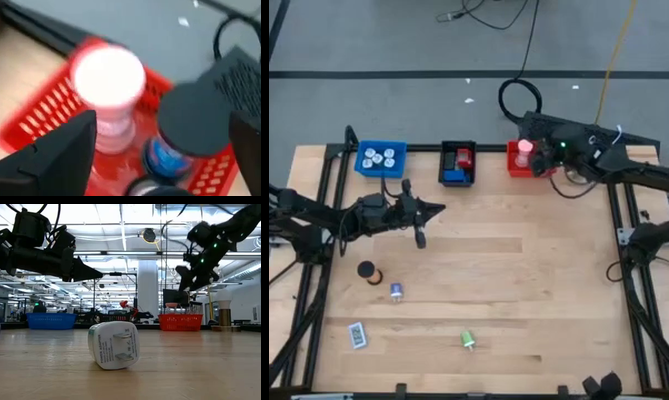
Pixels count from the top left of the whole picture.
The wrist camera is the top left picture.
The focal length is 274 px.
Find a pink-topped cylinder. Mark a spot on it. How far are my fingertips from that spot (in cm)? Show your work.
Where the fingertips would meet: pixel (161, 121), depth: about 10.9 cm
Pink-topped cylinder: pixel (108, 81), depth: about 16.7 cm
Ahead = object depth - fingertip depth = 16.7 - 10.9 = 5.8 cm
Right of the fingertips: about -2.7 cm
Down from the fingertips: about -1.4 cm
Distance = sqrt(ahead^2 + right^2 + down^2) = sqrt(5.8^2 + (-2.7)^2 + (-1.4)^2) = 6.5 cm
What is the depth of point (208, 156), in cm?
15.1
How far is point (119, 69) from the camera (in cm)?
17.3
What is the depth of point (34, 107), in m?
0.208
